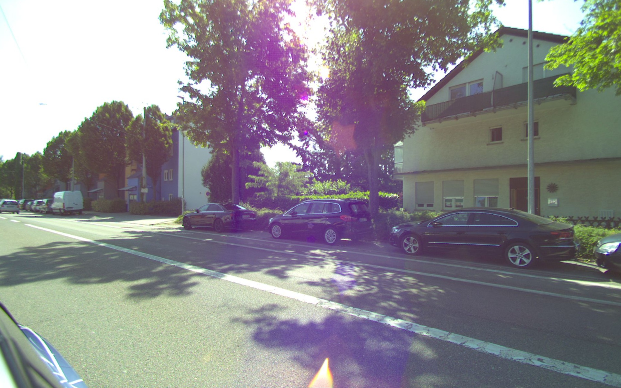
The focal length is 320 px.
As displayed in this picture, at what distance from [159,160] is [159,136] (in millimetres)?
2386

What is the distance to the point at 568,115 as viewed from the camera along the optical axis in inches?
584

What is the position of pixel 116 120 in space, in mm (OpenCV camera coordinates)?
(-22810, -8500, 38849)

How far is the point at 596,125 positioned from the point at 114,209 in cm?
4266

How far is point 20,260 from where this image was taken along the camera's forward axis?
7763 mm

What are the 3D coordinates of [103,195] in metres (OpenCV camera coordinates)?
(-27.20, 0.34, 43.53)

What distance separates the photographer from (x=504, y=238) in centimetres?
784

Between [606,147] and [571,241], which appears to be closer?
[571,241]

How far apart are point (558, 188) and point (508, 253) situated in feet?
32.5

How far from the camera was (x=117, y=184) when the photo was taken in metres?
40.7

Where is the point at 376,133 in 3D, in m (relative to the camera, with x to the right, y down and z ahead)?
(2.91, -2.38, 13.20)

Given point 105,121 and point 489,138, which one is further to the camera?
point 105,121

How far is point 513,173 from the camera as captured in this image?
16.4 metres

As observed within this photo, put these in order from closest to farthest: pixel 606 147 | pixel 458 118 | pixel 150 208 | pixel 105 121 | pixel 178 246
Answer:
pixel 178 246, pixel 606 147, pixel 458 118, pixel 150 208, pixel 105 121

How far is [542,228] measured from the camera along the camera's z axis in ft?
24.5

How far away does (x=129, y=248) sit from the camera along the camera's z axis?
948 centimetres

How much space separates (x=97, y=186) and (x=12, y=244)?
39.8 meters

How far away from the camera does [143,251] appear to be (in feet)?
29.8

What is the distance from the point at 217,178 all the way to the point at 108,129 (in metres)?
20.6

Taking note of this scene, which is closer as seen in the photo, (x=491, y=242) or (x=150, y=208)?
(x=491, y=242)

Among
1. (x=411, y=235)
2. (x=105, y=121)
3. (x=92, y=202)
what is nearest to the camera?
(x=411, y=235)

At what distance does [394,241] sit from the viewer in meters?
10.1

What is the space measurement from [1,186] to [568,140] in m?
102
